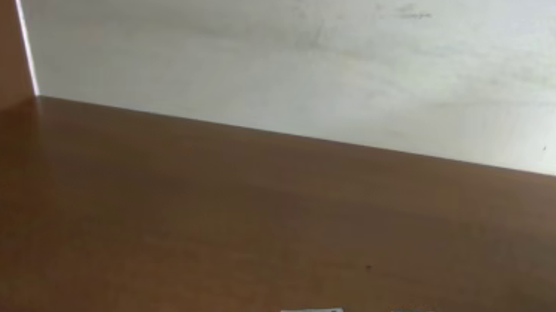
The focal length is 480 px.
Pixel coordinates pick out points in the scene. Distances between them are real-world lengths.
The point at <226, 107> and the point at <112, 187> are 21.1 cm apart.
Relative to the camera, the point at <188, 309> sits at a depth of 36.0 cm.
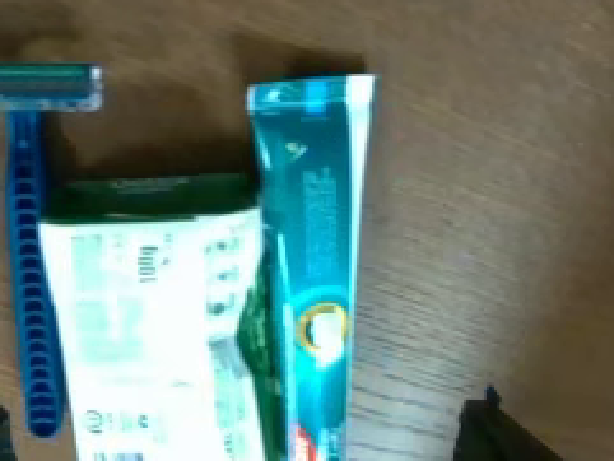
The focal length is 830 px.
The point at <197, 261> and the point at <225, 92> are 4.7 cm apart.
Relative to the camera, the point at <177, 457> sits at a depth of 23.4 cm.
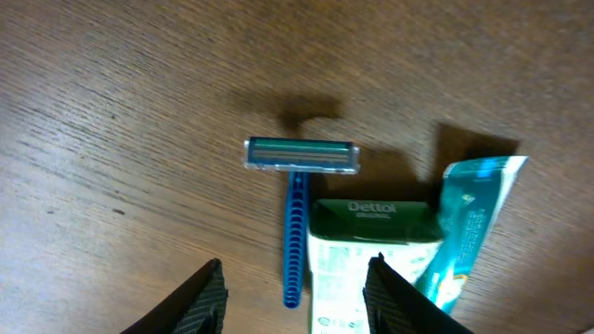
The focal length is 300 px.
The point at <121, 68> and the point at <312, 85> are 7.6 cm apart.
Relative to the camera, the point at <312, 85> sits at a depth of 11.9 cm.
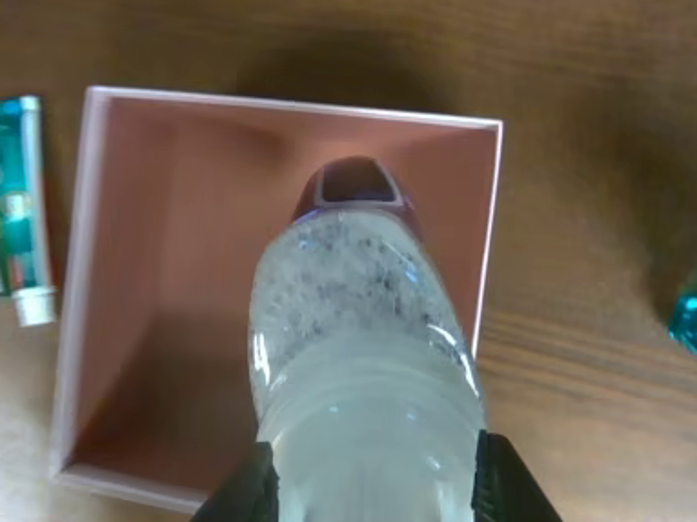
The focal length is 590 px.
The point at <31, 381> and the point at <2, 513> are 9.5 cm apart.
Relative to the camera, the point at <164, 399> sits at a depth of 37.5 cm.
